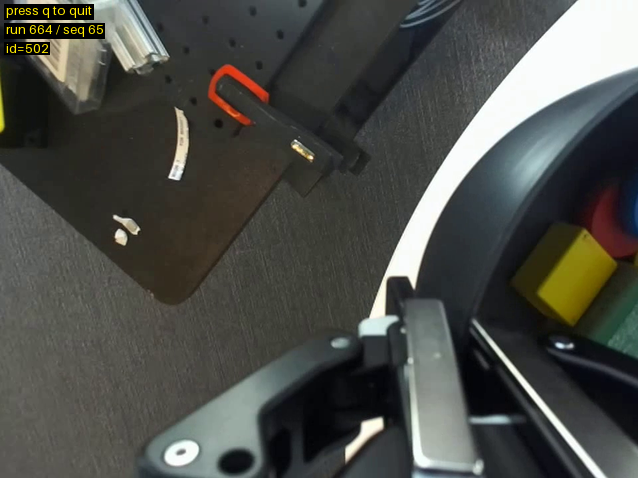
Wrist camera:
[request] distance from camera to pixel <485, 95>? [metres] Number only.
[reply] 0.971
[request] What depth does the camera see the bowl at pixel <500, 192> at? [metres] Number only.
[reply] 0.128
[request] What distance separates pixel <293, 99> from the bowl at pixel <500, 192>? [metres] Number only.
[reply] 0.245
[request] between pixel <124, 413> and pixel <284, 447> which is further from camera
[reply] pixel <124, 413>
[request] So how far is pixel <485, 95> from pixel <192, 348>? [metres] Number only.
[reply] 0.937
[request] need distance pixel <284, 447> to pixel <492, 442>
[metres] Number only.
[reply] 0.038
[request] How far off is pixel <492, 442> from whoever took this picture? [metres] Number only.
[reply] 0.074
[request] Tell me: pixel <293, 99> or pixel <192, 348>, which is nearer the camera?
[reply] pixel <293, 99>
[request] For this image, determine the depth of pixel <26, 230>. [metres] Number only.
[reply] 1.332
